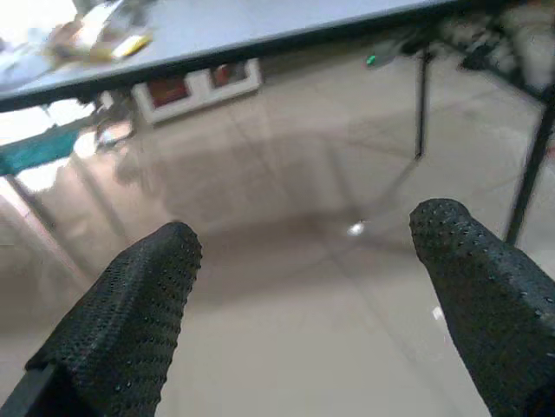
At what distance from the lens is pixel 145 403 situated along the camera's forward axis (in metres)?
0.07

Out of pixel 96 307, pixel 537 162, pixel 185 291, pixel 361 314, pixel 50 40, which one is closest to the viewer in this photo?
pixel 96 307

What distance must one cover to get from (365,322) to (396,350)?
0.314 feet

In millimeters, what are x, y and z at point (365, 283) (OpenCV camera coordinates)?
(234, 202, 963)

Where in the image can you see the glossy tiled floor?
(286, 347)

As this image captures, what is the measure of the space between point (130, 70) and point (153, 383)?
51.6 centimetres

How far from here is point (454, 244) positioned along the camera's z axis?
81 mm

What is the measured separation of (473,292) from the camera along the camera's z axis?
73 millimetres

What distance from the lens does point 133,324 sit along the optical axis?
6.5 centimetres

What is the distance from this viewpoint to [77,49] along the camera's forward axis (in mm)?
541

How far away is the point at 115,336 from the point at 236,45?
488 mm

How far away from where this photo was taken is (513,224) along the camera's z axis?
0.81 metres

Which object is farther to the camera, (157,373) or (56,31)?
(56,31)

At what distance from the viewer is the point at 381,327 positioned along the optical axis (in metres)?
0.86

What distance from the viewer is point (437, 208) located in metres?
0.09

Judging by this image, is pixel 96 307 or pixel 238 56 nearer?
pixel 96 307

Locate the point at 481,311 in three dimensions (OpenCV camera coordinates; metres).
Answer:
(0.040, 0.020, 0.070)
